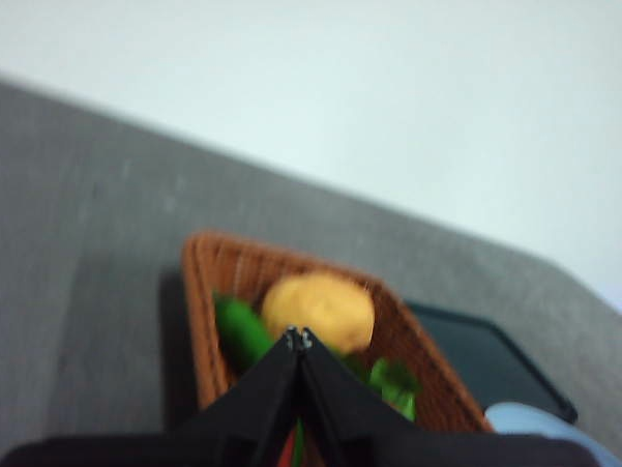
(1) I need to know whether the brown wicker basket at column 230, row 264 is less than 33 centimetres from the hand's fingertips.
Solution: Yes.
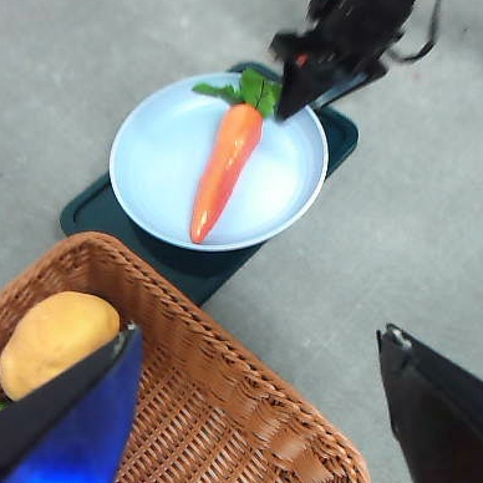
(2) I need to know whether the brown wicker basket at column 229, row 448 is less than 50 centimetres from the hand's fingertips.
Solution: Yes.
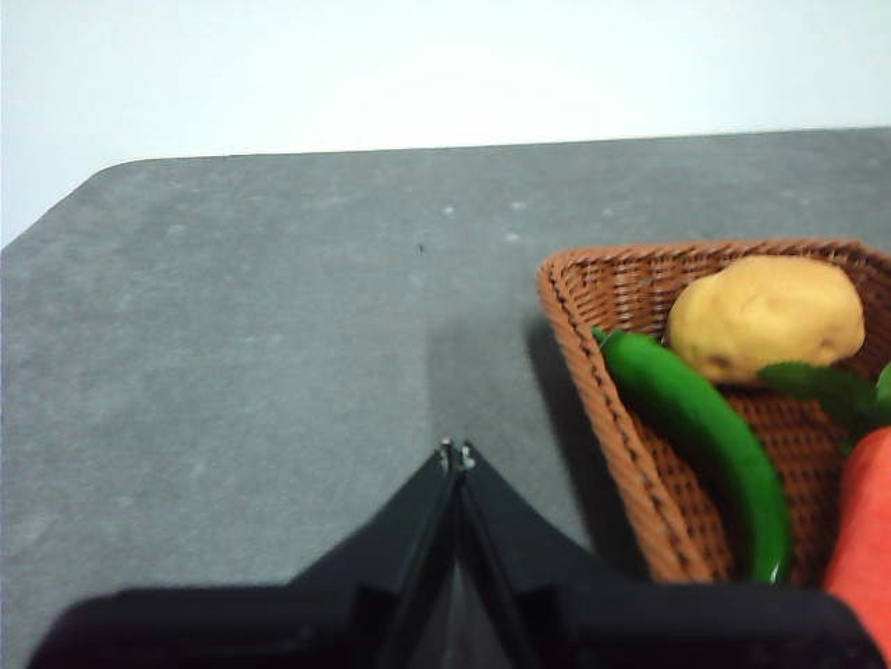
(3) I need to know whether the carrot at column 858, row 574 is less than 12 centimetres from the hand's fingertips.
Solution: No.
